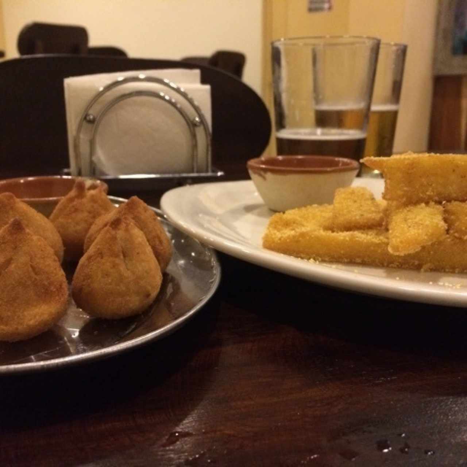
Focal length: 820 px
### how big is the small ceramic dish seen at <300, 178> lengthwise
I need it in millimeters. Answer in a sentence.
The object referred to as the small ceramic dish seen at <300, 178> is roughly 77 mm long.

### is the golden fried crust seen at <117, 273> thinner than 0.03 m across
nope

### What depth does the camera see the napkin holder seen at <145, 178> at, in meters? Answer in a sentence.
The range from the camera to the napkin holder seen at <145, 178> is 0.73 m.

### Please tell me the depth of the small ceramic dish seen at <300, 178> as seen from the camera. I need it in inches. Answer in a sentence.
Along the camera's viewing axis, the small ceramic dish seen at <300, 178> is 24 in out.

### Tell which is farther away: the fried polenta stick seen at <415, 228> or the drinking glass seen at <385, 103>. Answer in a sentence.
Comparing the fried polenta stick seen at <415, 228> with the drinking glass seen at <385, 103>, the object at greater depth is the drinking glass.

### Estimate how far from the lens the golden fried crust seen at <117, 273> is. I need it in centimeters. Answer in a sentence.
From the viewpoint of this photo, the golden fried crust seen at <117, 273> is 45 cm away.

